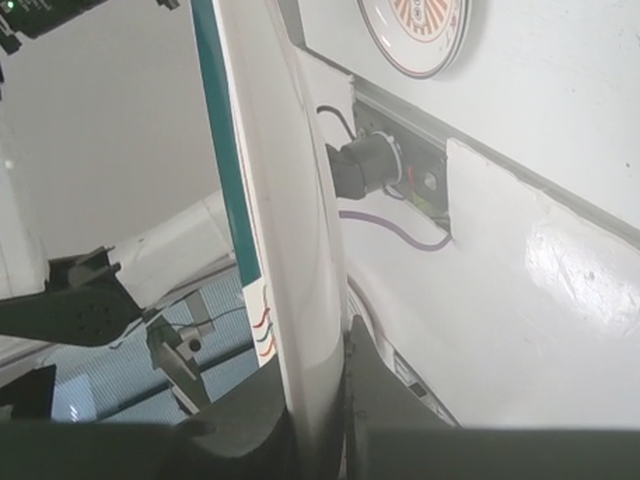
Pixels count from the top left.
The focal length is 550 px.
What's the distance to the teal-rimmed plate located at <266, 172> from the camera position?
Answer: About 88 mm.
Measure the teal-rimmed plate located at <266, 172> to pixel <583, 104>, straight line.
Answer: About 351 mm.
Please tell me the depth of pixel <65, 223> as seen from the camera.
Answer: About 853 mm.
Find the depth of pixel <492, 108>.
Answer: About 465 mm.
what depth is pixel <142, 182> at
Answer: About 877 mm.
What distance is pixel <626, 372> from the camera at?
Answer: About 424 mm.
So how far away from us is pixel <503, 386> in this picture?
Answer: About 640 mm.
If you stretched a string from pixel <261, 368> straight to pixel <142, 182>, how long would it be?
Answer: About 825 mm.
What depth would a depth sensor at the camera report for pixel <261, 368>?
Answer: About 104 mm.
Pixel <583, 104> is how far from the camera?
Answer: About 370 mm.
